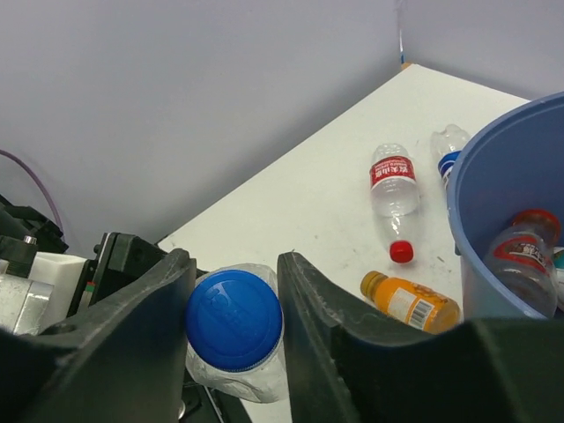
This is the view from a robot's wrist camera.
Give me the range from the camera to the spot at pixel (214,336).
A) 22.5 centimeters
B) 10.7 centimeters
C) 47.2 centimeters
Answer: B
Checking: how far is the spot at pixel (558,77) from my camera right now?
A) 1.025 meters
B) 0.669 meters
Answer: B
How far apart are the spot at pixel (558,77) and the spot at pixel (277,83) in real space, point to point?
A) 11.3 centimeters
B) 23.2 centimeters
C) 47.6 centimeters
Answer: C
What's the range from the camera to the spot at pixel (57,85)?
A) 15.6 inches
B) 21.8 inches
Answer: B
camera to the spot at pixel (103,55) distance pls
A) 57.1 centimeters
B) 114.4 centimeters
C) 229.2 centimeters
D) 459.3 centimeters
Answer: A
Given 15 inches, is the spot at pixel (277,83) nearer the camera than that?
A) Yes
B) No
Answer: B
